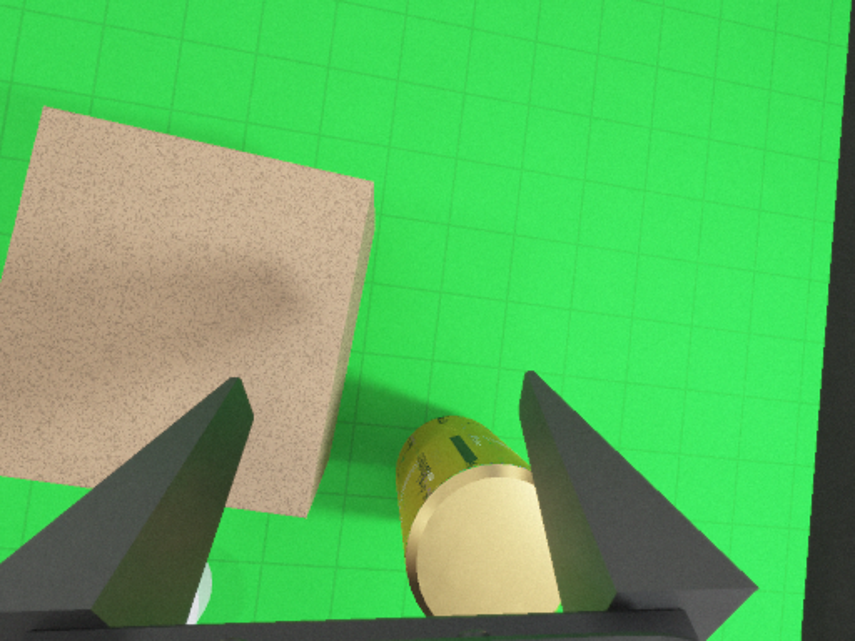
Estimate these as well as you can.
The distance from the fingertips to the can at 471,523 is 8.3 cm.
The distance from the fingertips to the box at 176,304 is 11.6 cm.
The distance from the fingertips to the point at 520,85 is 26.4 cm.
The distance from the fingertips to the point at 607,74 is 30.2 cm.
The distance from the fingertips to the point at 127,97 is 27.7 cm.
